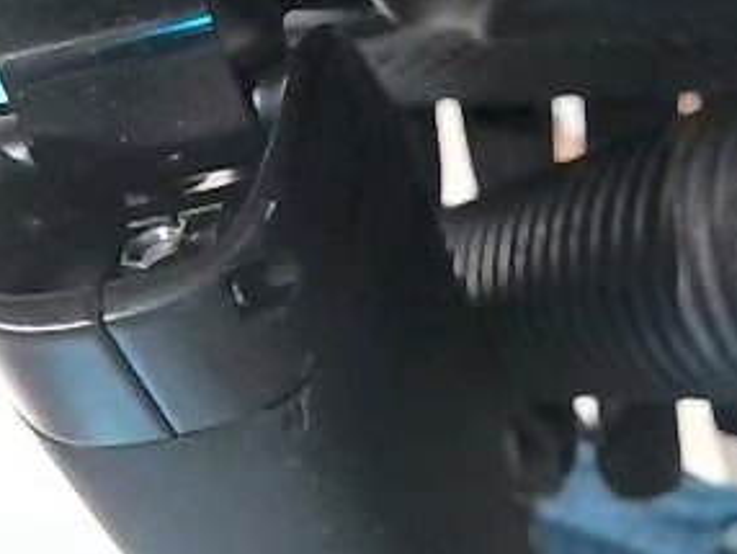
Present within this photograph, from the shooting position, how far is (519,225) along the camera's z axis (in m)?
0.08

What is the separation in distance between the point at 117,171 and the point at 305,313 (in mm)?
19

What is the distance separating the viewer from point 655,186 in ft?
0.23

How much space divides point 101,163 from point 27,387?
0.72 inches

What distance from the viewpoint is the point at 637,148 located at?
0.07 metres

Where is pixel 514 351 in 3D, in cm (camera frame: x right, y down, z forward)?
(1.5, 0.8, 8.0)

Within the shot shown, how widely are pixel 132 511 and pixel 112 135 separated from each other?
0.03 meters

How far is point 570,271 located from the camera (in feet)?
0.24

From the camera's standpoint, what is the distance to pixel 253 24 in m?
0.06

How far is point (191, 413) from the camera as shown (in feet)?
0.21

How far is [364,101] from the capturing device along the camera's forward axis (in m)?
0.07

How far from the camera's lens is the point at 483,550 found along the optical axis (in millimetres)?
78

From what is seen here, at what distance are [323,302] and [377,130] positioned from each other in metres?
0.02

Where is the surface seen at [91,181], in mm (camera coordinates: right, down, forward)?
(-21, -7, 69)

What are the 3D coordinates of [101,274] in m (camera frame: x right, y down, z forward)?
(-0.020, 0.000, 0.066)

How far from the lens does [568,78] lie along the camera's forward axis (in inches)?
2.86

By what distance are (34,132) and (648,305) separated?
0.173 ft
